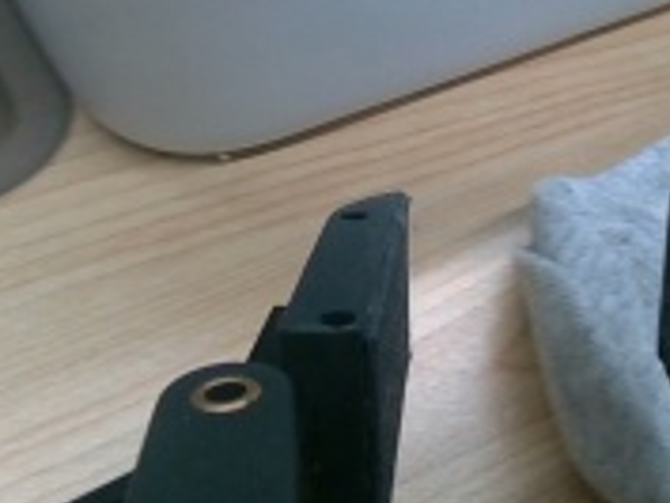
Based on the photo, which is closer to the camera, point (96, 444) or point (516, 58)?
point (96, 444)

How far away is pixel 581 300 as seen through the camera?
12.3 centimetres

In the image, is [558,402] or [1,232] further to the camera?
[1,232]

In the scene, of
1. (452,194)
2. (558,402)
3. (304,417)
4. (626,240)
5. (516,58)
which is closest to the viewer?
(304,417)

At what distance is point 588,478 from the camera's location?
12.1cm

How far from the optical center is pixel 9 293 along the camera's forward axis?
0.155m

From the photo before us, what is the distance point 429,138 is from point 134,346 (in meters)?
0.077

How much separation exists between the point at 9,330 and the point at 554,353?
93 mm

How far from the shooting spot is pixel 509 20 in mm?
183

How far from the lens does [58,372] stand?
146 millimetres

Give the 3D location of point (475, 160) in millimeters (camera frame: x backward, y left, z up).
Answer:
(-179, -31, 20)

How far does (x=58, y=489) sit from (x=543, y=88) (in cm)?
13.4

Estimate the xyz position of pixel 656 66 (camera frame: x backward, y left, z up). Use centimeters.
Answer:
(-20.3, -8.4, 4.8)

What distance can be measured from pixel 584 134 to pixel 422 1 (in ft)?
0.167

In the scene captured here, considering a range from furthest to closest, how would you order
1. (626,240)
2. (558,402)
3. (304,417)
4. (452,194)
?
(452,194), (626,240), (558,402), (304,417)

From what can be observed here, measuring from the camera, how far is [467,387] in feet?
0.475

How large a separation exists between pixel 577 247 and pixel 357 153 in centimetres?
5.8

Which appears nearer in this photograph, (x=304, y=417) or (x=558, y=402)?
(x=304, y=417)

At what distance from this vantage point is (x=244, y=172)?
6.88 inches

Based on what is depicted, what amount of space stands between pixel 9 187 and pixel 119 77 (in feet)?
0.107

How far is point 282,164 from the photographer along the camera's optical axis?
0.177m

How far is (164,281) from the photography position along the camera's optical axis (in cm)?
15.7

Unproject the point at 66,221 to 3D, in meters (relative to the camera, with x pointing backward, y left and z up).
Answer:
(-0.165, 0.050, 0.006)
